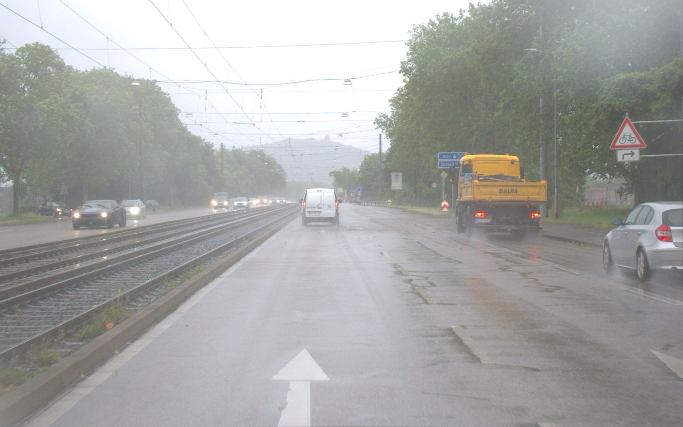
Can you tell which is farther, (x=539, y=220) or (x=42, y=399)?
(x=539, y=220)

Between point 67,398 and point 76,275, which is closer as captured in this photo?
point 67,398

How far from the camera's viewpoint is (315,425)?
7.96 metres

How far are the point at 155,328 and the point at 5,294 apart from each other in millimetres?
6293

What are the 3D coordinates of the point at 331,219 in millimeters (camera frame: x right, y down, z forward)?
(-374, 456, 56078)

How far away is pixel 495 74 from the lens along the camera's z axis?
77.7 meters

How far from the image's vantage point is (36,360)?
963cm

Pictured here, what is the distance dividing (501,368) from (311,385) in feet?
6.54

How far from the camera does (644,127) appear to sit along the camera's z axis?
39491 mm

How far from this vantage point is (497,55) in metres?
76.6

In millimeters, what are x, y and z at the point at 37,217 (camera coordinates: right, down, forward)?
(-19086, 550, 77162)

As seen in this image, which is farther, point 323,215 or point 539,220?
point 323,215

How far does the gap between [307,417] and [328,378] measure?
68.7 inches

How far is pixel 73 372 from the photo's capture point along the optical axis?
9551 millimetres

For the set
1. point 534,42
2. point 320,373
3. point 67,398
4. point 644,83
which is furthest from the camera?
point 534,42

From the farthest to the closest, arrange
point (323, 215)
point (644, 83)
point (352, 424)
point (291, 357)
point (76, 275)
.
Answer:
point (323, 215), point (644, 83), point (76, 275), point (291, 357), point (352, 424)

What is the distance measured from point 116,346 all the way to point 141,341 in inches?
48.1

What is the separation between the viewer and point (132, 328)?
40.4ft

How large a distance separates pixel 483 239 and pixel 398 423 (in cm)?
3264

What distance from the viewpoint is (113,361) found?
10896mm

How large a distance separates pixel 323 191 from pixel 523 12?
2584cm

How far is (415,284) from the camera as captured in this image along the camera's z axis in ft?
64.3

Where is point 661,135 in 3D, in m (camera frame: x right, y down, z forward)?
(10.44, -2.36, 39.43)
